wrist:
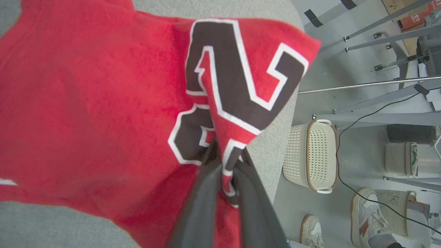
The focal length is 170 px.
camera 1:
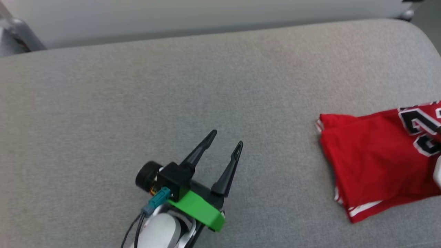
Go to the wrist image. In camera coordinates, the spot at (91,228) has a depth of 0.150 m.
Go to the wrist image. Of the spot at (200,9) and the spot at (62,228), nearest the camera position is the spot at (62,228).
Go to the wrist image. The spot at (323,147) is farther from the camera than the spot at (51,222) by 0.636 m.
